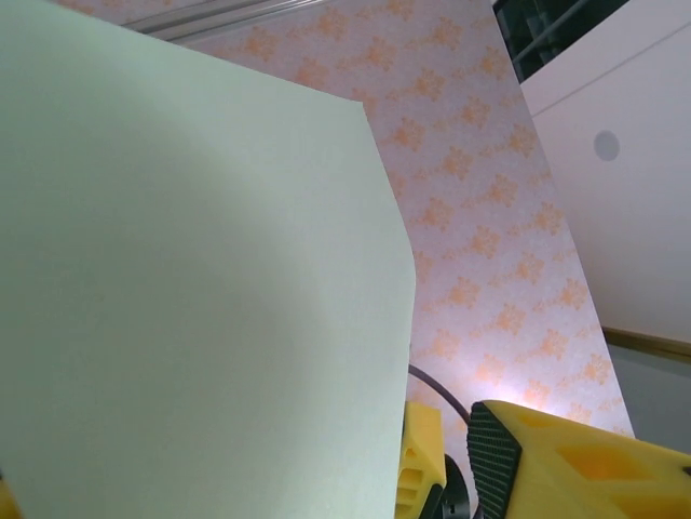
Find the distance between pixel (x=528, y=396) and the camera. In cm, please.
74.5 centimetres

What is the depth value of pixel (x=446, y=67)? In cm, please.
72.5 centimetres

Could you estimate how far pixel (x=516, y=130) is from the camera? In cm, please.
74.6 centimetres

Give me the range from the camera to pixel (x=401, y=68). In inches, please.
28.0 inches

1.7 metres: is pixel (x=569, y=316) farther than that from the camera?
No

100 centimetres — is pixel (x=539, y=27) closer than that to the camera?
No

